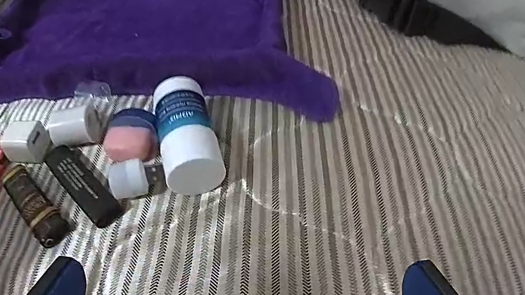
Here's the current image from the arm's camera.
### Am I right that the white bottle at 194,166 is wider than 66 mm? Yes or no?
No

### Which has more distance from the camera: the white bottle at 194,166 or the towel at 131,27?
The towel

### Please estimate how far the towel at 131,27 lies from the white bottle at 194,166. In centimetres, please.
22.4 cm

